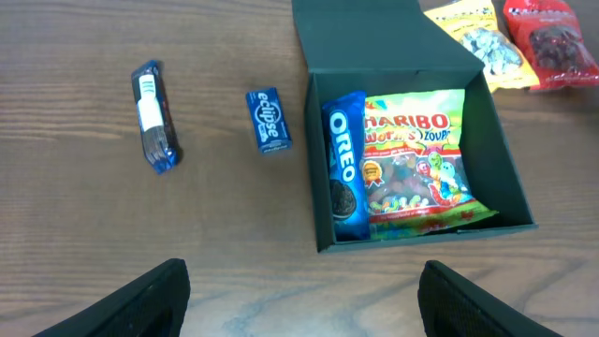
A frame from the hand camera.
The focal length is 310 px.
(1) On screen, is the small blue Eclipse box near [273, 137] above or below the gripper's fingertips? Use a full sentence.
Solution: In the 2D image, the small blue Eclipse box near [273, 137] is above the gripper's fingertips.
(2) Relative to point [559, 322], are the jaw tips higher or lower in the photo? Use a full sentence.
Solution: The jaw tips are higher in the photo.
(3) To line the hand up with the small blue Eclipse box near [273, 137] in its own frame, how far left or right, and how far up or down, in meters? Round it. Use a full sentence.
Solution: To line the gripper up with the small blue Eclipse box near [273, 137] in its own frame, it should move 0.03 meters to the left and 0.05 meters down.
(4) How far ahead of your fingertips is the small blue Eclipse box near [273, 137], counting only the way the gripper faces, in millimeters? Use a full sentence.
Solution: Only counting the approach direction, the small blue Eclipse box near [273, 137] is forward of the fingertip plane by 263 millimeters.
